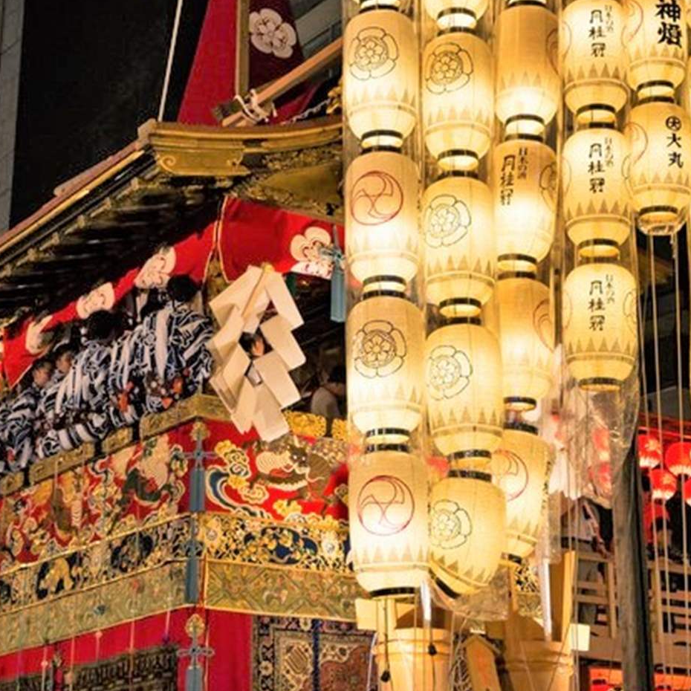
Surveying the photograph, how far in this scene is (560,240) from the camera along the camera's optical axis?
23.4 feet

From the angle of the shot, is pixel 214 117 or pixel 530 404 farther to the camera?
pixel 214 117

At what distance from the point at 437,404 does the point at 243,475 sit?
3035mm

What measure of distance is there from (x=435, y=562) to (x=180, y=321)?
324 centimetres

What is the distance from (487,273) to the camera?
6.79 metres

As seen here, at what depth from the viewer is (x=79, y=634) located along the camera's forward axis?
1001 cm

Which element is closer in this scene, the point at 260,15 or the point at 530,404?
the point at 530,404

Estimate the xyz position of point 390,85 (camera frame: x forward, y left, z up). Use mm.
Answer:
(6905, -202, 1166)

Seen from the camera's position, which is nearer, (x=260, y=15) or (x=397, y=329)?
(x=397, y=329)

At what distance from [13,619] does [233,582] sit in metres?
2.41

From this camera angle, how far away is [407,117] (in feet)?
22.9

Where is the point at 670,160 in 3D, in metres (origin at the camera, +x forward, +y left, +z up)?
(7.12, -1.50, 0.85)

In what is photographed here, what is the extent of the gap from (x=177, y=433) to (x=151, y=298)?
3.01 ft

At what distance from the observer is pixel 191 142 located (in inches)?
337

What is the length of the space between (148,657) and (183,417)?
1444 mm

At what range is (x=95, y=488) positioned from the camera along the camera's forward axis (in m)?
10.2

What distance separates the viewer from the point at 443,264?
22.1 feet

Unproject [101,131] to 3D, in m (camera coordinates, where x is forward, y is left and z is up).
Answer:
(20.29, 3.22, 2.81)

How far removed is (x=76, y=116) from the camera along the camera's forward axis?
21218 millimetres

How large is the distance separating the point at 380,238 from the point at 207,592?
3.08 metres

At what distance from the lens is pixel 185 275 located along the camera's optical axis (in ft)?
31.5
